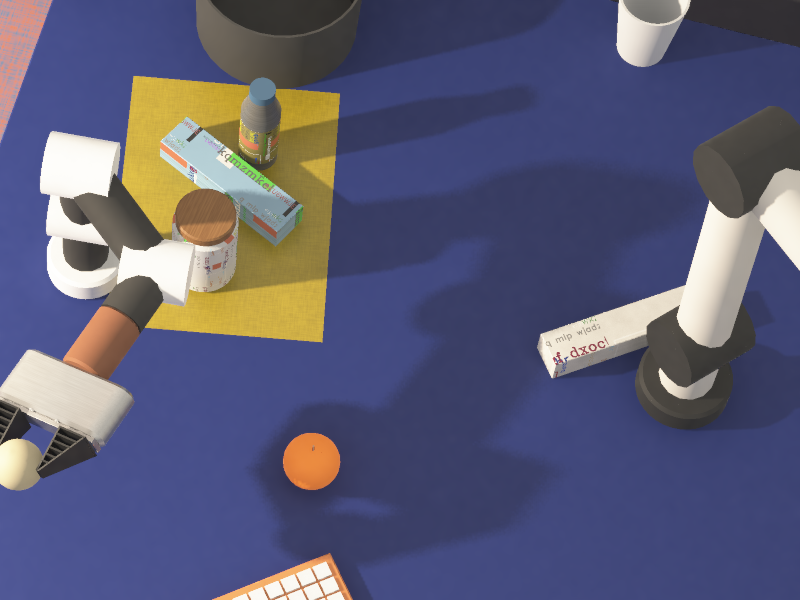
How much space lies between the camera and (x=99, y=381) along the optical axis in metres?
3.096

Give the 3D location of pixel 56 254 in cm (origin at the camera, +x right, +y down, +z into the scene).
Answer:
(-38.9, -5.2, 336.1)

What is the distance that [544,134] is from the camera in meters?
3.532

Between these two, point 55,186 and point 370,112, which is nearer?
point 55,186

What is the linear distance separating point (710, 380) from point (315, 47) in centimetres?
60.8

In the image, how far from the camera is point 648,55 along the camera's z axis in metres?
3.560

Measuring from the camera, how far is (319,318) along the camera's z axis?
11.120 ft

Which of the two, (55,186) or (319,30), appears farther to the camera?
(319,30)

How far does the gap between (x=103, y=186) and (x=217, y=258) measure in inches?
8.88

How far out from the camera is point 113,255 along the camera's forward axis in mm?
3367

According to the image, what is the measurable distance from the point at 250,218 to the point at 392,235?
167mm

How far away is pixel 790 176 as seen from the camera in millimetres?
2933

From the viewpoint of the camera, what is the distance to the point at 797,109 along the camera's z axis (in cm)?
357.7

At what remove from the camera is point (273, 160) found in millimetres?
3473

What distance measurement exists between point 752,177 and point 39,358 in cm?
77.8

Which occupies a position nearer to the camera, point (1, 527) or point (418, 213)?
point (1, 527)

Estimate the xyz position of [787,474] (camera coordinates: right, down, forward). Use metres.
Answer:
(0.436, 0.196, 3.344)
